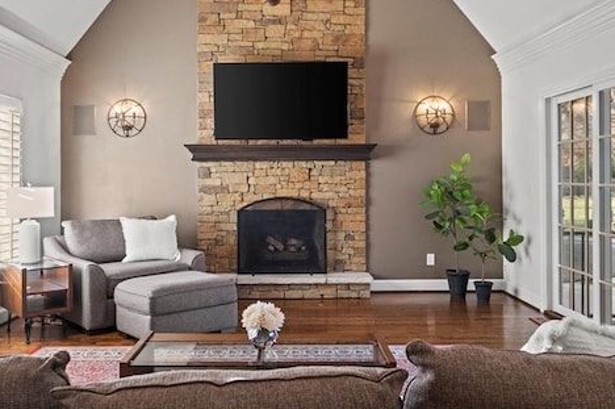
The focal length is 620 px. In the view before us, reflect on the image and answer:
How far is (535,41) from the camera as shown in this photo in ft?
18.3

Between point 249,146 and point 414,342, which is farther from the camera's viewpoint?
point 249,146

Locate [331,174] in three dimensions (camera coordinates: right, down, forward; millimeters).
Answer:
(252, -318, 6466)

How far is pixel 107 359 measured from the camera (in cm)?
414

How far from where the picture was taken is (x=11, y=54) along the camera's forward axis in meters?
5.17

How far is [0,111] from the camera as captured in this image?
5.01 metres

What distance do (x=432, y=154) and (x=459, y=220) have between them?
79 cm

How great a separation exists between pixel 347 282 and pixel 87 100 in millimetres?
3287

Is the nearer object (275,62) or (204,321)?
(204,321)

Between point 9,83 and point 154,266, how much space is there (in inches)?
79.5

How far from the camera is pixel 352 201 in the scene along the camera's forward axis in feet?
21.4

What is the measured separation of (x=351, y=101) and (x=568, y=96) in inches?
83.1

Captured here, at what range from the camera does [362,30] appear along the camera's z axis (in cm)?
645

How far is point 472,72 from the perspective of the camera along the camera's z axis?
657cm

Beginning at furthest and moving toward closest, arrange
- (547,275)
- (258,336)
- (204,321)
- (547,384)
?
(547,275) > (204,321) > (258,336) > (547,384)

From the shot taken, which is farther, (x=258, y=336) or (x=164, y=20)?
(x=164, y=20)

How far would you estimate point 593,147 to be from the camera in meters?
4.85

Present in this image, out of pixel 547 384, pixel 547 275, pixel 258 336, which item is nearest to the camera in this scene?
pixel 547 384

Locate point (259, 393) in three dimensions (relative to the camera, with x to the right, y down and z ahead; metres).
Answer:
(-0.09, 0.34, 1.13)

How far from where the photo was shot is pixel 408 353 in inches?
48.5

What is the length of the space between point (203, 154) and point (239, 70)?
942mm

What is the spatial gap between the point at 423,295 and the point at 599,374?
5312mm

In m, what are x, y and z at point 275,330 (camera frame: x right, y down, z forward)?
(-0.16, 0.63, 3.12)
